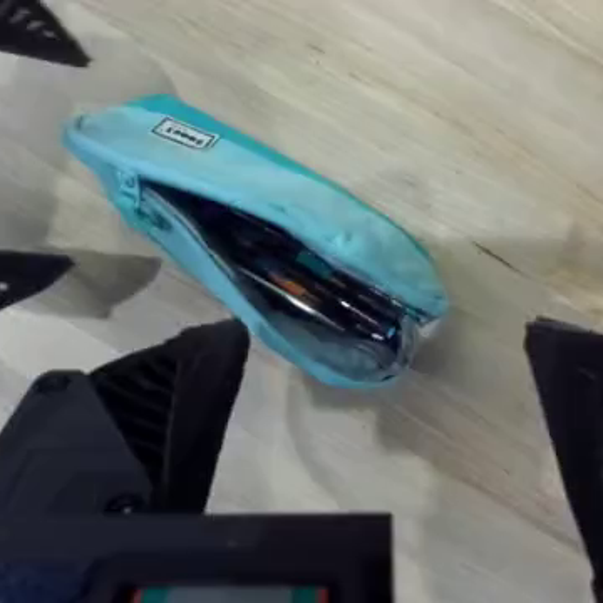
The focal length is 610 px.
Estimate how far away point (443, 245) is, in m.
0.393
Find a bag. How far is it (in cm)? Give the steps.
Pixel: (258, 252)
Edge pixels: (103, 109), (414, 348)
Size in pixels = √((414 − 103)² + (348 − 109)²) = 392 px
Actual size ≈ 22.8 cm
Depth = focal length × actual size / size in pixels = 610 × 22.8 / 392 = 35.5 cm
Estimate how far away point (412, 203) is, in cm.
39.3
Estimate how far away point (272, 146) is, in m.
0.397
